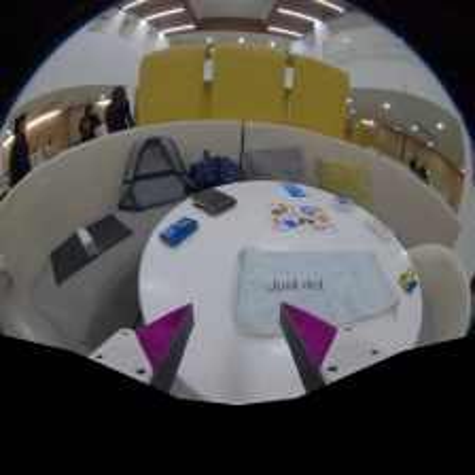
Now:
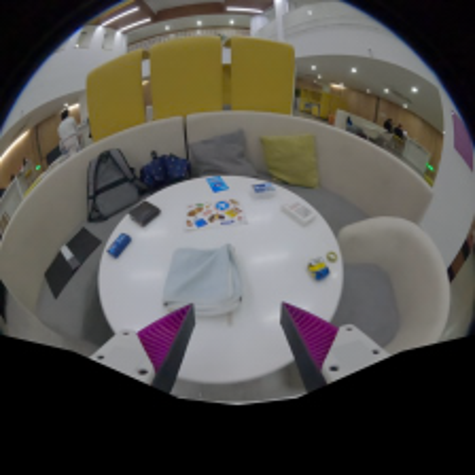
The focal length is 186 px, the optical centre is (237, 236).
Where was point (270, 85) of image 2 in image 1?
[326, 109]
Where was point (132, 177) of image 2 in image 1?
[181, 170]
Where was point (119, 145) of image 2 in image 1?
[171, 135]
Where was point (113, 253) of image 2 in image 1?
[170, 239]
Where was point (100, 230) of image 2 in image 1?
[133, 220]
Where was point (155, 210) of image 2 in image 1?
[230, 201]
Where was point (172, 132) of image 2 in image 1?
[229, 136]
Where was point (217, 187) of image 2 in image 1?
[295, 193]
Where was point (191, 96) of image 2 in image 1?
[252, 103]
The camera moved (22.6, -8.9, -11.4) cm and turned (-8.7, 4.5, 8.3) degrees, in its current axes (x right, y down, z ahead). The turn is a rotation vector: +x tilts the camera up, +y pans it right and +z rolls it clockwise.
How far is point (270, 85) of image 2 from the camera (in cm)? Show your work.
Match in image 1: (326, 109)
Lens distortion: too large to triangulate
Depth ≈ 114.5 cm
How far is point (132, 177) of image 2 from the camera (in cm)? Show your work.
Match in image 1: (181, 170)
Lens distortion: too large to triangulate
Depth ≈ 107.1 cm
